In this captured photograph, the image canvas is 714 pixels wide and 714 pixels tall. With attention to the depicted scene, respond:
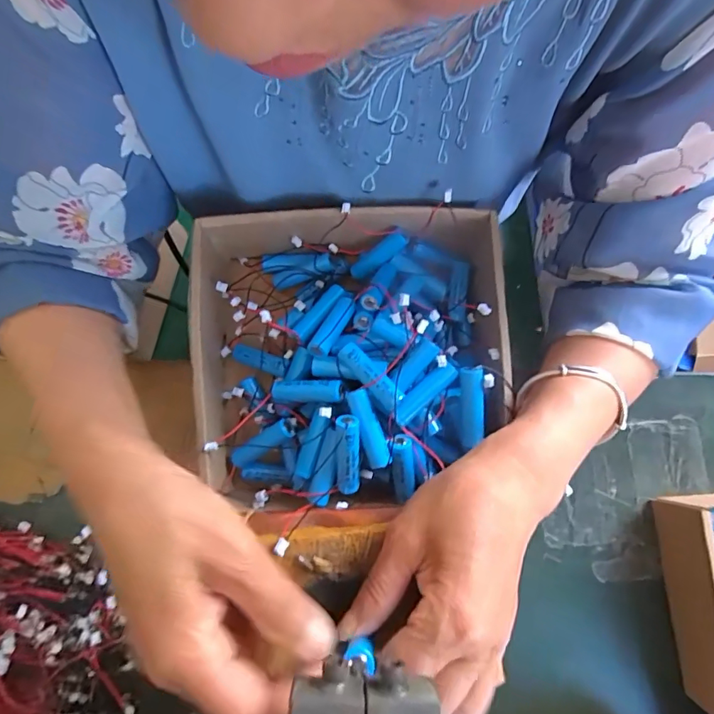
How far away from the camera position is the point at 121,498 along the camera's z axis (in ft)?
0.586

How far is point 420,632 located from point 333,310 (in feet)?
0.658

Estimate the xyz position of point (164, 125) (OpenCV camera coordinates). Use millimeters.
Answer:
(-109, -131, 261)

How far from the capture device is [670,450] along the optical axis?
0.368m

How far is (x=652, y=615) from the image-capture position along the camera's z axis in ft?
1.130

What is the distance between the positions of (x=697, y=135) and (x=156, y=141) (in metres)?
0.291

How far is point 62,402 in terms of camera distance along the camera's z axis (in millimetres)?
213

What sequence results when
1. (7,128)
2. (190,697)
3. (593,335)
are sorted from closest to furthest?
1. (190,697)
2. (7,128)
3. (593,335)

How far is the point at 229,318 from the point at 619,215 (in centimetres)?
27.0

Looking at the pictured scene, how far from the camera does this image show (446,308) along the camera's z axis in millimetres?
357

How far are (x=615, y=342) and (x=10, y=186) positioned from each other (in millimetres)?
350

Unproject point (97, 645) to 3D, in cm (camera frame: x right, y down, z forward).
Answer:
(-17.1, 19.0, 30.7)

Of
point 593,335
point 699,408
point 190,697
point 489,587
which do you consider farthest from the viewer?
point 699,408

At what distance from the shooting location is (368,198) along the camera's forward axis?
1.070 ft

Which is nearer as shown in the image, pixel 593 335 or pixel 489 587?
pixel 489 587

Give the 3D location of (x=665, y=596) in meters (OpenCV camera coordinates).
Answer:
(0.218, 0.169, 0.345)

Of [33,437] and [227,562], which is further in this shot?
[33,437]

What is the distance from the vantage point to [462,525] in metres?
0.213

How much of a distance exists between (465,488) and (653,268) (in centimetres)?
18.6

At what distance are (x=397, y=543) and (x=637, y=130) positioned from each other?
0.238m

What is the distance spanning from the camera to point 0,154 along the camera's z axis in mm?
238

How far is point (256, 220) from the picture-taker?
0.319 metres

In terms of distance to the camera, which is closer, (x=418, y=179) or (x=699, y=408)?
(x=418, y=179)
